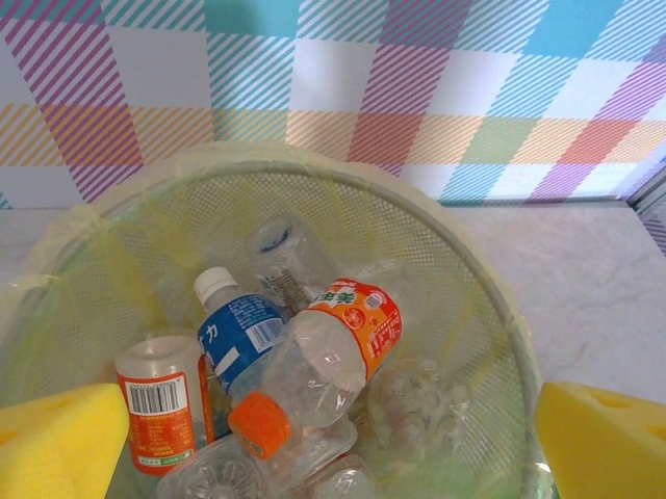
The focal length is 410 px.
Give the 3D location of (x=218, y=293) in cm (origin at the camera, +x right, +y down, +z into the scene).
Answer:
(-8.1, 3.2, 30.3)

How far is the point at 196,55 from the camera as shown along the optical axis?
40.6 cm

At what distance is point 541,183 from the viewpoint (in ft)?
2.261

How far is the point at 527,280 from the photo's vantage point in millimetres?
610

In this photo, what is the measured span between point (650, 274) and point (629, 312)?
0.336 feet

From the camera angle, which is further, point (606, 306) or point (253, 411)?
point (606, 306)

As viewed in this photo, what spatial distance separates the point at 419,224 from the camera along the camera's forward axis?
269 mm

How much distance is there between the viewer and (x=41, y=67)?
38.9 centimetres

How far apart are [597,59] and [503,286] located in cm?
42.3

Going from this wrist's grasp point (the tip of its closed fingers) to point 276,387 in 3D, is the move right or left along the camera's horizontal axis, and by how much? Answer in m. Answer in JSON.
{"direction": "left", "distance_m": 0.029}

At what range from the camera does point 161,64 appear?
0.408 metres

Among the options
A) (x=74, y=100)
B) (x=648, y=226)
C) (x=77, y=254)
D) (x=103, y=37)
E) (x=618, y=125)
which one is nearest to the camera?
(x=77, y=254)

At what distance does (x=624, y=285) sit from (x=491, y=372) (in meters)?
0.544

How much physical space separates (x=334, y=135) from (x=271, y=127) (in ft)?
0.271

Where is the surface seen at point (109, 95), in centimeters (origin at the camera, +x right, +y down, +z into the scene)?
(-22.8, -16.4, 42.5)

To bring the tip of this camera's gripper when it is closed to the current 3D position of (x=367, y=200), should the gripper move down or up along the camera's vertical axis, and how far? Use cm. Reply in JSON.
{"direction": "up", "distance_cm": 7.0}

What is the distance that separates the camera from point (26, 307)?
188 millimetres

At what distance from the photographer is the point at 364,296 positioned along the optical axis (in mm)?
252

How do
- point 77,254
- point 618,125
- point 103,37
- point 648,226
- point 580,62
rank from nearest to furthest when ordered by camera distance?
point 77,254, point 103,37, point 580,62, point 618,125, point 648,226

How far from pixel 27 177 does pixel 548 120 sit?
0.687 meters

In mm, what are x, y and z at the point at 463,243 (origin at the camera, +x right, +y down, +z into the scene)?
(86, -4, 257)

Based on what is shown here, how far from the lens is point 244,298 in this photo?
28.4 centimetres

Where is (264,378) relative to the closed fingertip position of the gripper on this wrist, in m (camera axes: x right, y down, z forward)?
(-0.037, 0.039, 0.143)

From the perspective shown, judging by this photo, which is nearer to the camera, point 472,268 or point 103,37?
point 472,268

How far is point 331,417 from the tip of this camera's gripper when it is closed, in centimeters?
14.4

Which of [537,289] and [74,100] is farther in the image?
[537,289]

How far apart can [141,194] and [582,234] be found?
70.1cm
